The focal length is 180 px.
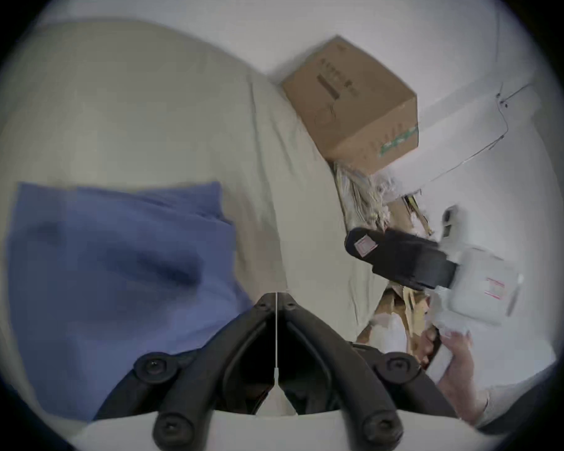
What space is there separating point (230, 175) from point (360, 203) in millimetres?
535

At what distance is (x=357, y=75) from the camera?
558mm

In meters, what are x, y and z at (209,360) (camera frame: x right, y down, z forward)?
(-0.025, 0.048, 0.048)

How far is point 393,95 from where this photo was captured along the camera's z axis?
0.476m

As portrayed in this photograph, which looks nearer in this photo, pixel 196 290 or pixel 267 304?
pixel 267 304

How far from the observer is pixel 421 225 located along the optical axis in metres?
1.954

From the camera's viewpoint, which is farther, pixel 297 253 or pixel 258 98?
pixel 258 98

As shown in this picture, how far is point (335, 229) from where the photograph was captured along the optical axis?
45.1 centimetres

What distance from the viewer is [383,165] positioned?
949mm

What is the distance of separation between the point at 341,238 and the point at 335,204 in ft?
0.408

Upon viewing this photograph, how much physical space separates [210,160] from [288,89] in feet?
2.943

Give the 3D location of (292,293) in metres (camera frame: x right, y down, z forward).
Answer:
(0.016, 0.098, 0.245)

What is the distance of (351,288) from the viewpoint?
38.6cm

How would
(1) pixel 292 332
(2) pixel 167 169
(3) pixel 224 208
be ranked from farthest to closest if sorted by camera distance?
1. (3) pixel 224 208
2. (2) pixel 167 169
3. (1) pixel 292 332

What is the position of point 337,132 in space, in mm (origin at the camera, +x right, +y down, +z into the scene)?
(235, -388, 654)

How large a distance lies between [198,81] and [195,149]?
0.235 meters

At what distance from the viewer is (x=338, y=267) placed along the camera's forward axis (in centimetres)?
38.0

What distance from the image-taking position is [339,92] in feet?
2.050

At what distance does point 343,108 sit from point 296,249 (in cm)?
68.2

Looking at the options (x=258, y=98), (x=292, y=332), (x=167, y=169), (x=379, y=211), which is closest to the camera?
(x=292, y=332)

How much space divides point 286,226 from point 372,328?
0.607 metres

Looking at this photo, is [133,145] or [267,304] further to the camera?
[133,145]

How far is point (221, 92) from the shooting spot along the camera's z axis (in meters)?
0.329
